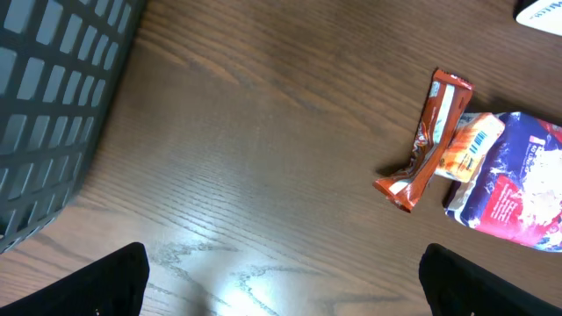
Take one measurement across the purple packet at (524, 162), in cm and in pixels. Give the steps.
Real size: about 13.1 cm
Edges: (501, 237), (538, 120)
Size in the image = sqrt((538 - 501)^2 + (237 - 120)^2) = 123 px
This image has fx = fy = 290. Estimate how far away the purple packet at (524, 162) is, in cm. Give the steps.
Distance = focal length * real size / size in the image = 290 * 13.1 / 123 = 30.9 cm
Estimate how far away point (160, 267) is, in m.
0.342
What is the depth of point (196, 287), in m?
0.347
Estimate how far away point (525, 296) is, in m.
0.061
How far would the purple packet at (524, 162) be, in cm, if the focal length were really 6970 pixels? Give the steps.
Distance = focal length * real size / size in the image = 6970 * 13.1 / 123 = 742.3 cm
